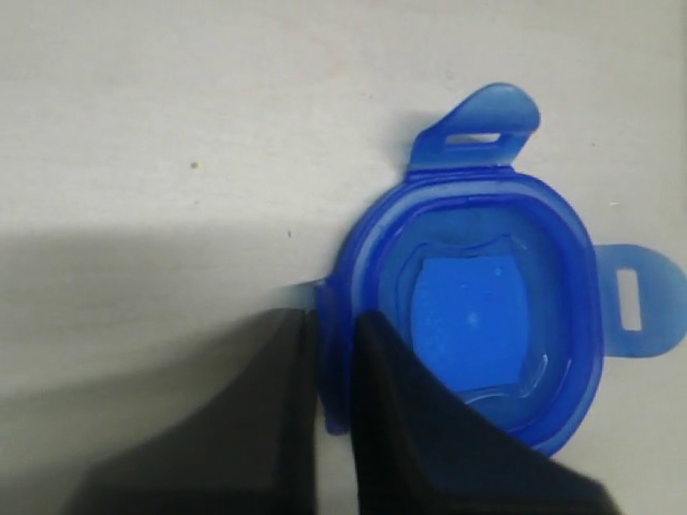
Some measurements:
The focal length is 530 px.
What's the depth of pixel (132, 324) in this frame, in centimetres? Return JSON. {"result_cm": 11.3}
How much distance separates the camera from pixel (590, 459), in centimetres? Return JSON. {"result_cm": 15.7}
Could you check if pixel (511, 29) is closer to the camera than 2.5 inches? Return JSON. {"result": false}
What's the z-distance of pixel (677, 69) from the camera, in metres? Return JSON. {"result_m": 0.179}
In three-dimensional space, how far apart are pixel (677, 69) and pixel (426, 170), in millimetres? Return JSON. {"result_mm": 106}
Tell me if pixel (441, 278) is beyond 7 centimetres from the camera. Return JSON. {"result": true}
